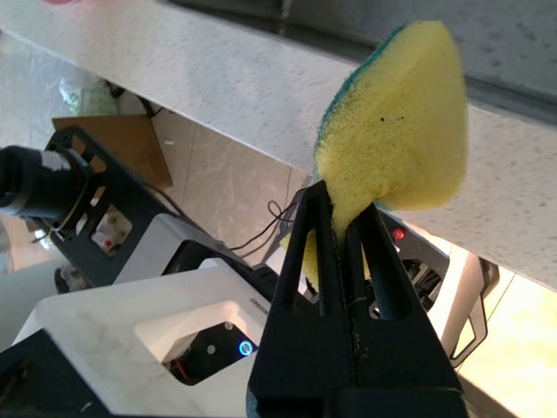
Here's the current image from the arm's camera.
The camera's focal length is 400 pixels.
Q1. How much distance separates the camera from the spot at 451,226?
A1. 11.5 in

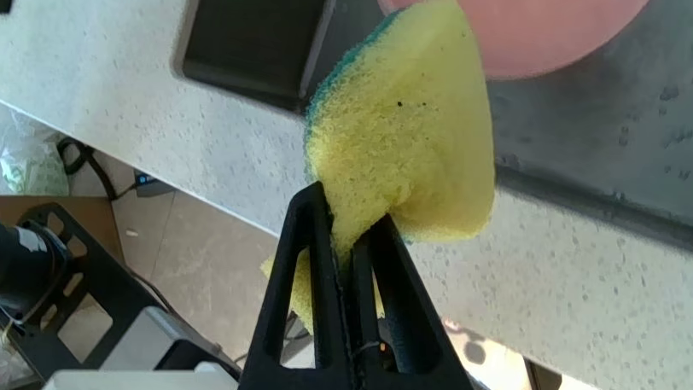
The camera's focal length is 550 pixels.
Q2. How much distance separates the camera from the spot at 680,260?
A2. 13.6 in

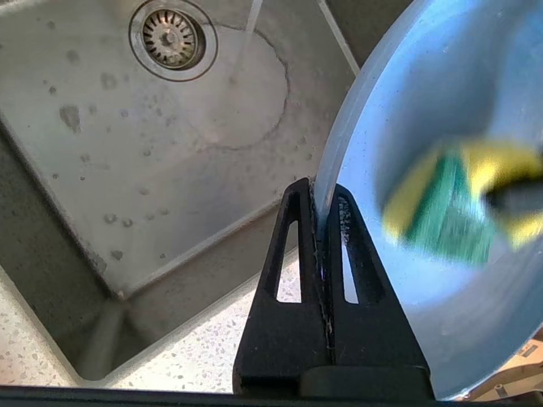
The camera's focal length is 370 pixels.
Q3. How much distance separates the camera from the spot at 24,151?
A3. 17.5 in

